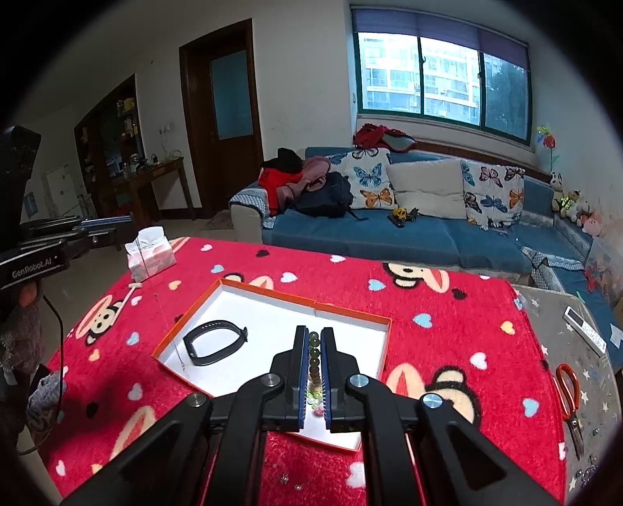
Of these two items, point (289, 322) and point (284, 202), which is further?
point (284, 202)

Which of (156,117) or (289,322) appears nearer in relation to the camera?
(289,322)

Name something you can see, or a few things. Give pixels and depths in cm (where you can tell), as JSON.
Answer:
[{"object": "bead bracelet", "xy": [314, 358]}, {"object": "tray", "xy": [273, 296], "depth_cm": 37.4}]

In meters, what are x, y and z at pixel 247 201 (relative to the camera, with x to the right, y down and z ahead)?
(-0.381, -0.396, 1.323)

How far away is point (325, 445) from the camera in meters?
0.196

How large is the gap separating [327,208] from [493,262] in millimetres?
1037

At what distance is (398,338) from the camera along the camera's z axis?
1.035ft

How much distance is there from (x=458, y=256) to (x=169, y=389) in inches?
51.94

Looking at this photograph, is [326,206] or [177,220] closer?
[326,206]

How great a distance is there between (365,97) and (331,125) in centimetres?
83.7

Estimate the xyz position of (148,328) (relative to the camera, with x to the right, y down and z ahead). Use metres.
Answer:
(-0.292, 0.106, 0.343)

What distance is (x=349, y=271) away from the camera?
451 millimetres

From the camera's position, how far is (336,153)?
5.538 feet

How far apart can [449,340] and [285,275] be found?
307 millimetres

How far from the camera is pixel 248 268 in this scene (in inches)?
18.71

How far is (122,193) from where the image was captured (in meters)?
1.669

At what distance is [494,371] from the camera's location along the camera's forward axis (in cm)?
23.7

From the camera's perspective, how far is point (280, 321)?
1.158 feet
